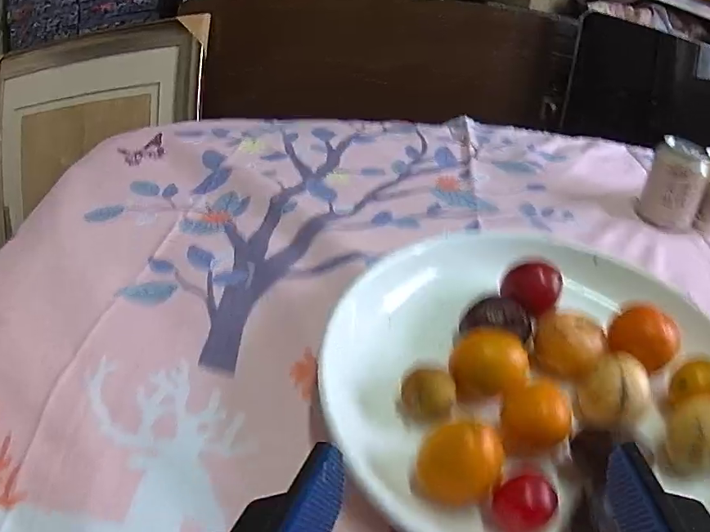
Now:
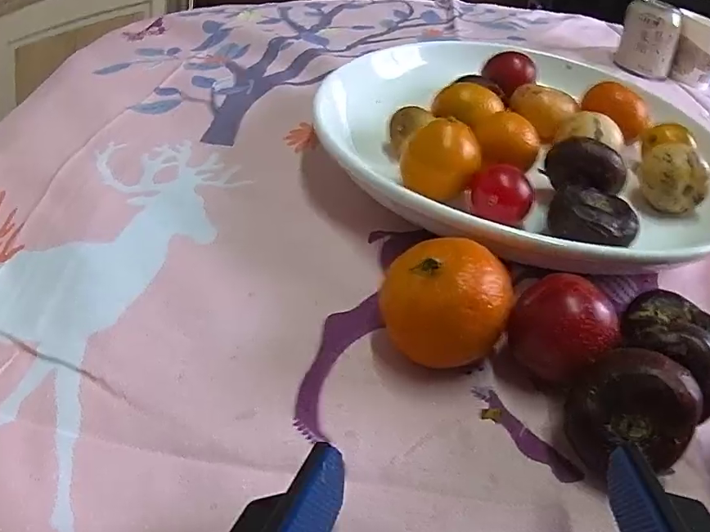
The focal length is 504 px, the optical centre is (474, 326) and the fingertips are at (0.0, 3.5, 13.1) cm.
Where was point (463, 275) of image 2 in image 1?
out of view
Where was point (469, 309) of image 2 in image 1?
out of view
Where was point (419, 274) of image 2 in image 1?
out of view
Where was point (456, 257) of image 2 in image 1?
out of view
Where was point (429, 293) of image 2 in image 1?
out of view
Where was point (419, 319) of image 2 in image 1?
out of view
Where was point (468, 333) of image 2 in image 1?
out of view
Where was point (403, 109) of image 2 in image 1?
[419, 370]
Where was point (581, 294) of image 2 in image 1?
out of view
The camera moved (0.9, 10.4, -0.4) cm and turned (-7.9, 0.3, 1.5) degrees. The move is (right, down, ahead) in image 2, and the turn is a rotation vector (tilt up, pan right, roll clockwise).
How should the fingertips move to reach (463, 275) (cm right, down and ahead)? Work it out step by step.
Match in image 1: out of view, so can't triangulate
Depth by eye ~ 15.6 cm
Right of the camera = (x - centre x) * depth / focal length = (463 - 474) * 15.6 / 504 = -0.3 cm
Down from the camera = (y - centre y) * depth / focal length = (275 - 326) * 15.6 / 504 = -1.6 cm
From the fingertips = (right, down, depth) - fingertips = (-0.3, -1.6, 15.6) - (0.0, 3.5, 13.1) = (-0.3, -5.1, 2.5) cm
If I closed now, would that point be between the fingertips? no
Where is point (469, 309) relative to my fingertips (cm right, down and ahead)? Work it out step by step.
Match in image 1: out of view, so can't triangulate
Depth by eye ~ 15.5 cm
Right of the camera = (x - centre x) * depth / focal length = (469 - 474) * 15.5 / 504 = -0.2 cm
Down from the camera = (y - centre y) * depth / focal length = (309 - 326) * 15.5 / 504 = -0.5 cm
From the fingertips = (right, down, depth) - fingertips = (-0.2, -0.5, 15.5) - (0.0, 3.5, 13.1) = (-0.2, -4.0, 2.4) cm
If I closed now, would that point be between the fingertips? no
